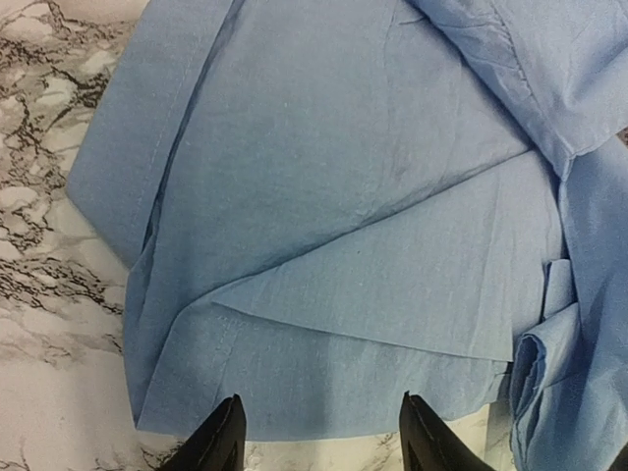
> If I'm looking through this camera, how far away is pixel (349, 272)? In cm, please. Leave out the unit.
15
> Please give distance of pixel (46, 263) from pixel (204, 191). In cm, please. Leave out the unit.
8
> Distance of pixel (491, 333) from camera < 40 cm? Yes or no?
Yes.
